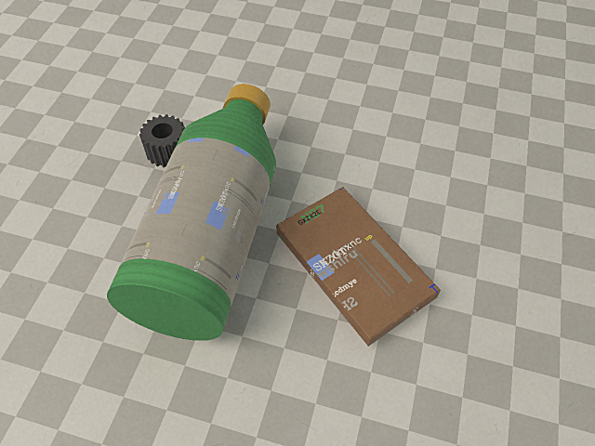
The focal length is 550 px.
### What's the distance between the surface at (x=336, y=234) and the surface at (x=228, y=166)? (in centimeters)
around 8.2 centimeters

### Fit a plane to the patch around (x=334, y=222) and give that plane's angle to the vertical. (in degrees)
around 90°

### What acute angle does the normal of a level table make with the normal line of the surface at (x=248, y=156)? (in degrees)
around 41°

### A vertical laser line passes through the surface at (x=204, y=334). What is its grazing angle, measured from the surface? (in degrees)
around 0°

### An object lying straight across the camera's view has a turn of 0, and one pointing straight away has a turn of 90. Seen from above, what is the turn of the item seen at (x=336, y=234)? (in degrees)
around 55°

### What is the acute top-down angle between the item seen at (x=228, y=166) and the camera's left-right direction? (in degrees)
around 77°

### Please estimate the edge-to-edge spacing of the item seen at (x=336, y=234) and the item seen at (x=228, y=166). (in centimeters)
around 1.3 centimeters

